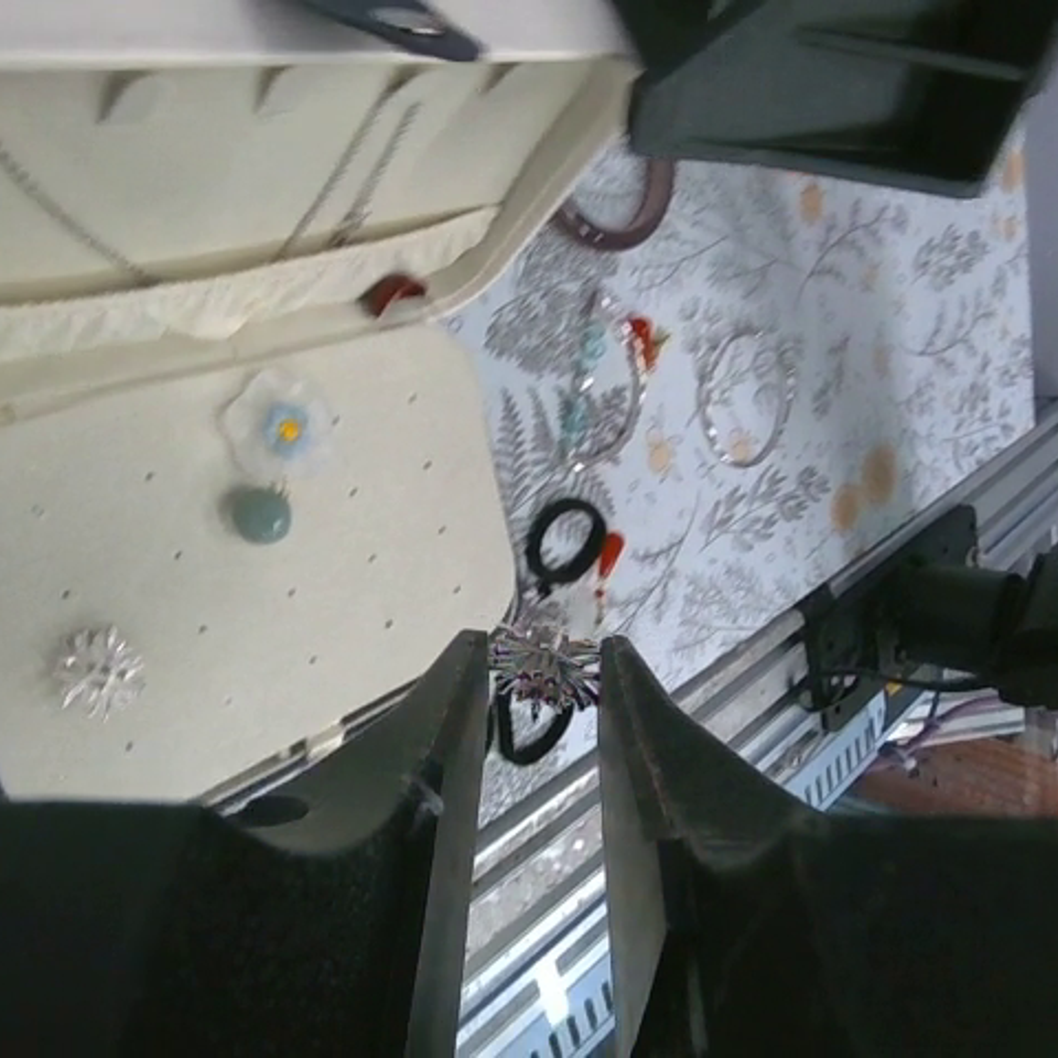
Would a computed width ratio of the sparkly flower near (x=276, y=424) over the grey-blue bead near (x=263, y=516) below one be a mistake?
Answer:
yes
If the grey-blue bead near (x=263, y=516) and the sparkly flower near (x=276, y=424) were moved into a crowded drawer, which would need the larger clear patch, the sparkly flower near (x=276, y=424) or the grey-blue bead near (x=263, y=516)?
Answer:
the sparkly flower
